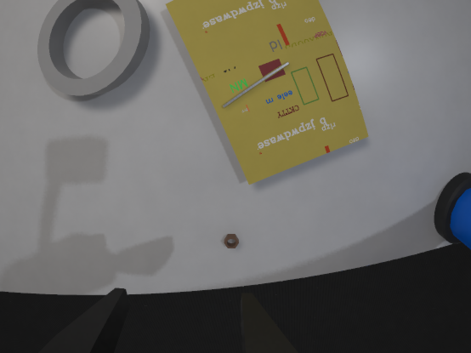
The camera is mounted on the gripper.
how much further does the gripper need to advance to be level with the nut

around 12.0 cm

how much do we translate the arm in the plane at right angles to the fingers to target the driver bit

right: 4.8 cm and up: 11.7 cm

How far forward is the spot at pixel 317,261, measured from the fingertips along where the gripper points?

around 12.3 cm

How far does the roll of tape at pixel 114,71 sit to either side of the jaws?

left: 6.4 cm

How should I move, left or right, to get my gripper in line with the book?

right

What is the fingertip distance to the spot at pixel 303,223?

around 15.9 cm

